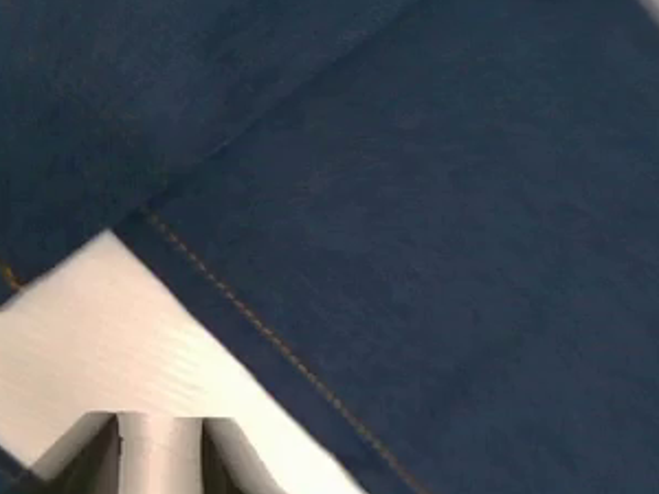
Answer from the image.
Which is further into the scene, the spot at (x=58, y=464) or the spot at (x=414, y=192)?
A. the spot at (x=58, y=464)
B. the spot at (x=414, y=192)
B
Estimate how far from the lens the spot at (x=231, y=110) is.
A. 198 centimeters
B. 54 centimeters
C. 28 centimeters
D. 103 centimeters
C
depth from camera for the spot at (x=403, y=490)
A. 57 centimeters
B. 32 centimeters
B
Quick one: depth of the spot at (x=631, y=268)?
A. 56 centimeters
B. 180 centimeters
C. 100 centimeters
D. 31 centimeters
D
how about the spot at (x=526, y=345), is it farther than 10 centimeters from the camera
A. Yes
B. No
A
